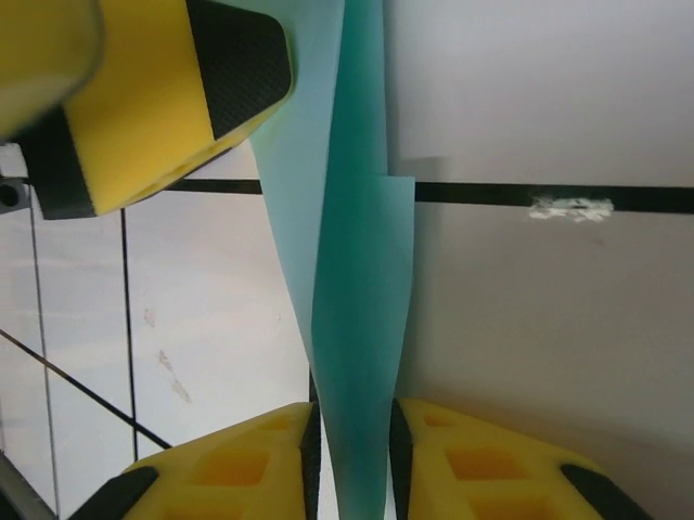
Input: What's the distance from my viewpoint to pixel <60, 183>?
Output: About 4 in.
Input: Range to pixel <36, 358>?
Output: About 10 in.
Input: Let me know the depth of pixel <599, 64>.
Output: About 3 in.
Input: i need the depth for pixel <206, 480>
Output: About 3 in.
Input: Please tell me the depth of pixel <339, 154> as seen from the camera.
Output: About 4 in.
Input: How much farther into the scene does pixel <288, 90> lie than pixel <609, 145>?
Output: About 1 in.
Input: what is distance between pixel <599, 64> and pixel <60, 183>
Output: About 4 in.
